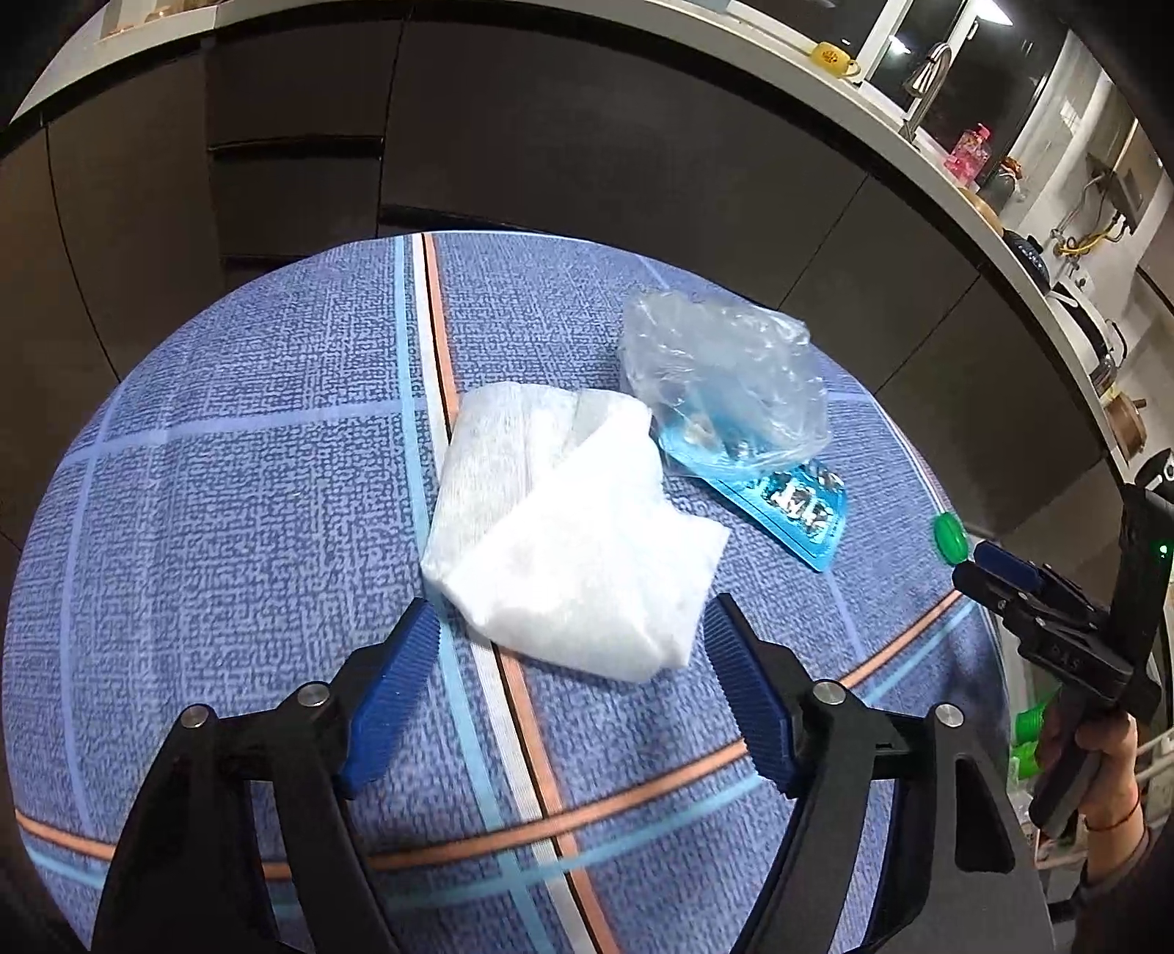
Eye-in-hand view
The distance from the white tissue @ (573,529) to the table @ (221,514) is 13 centimetres.
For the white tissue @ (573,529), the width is 10 centimetres.
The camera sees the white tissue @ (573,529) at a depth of 14 centimetres.
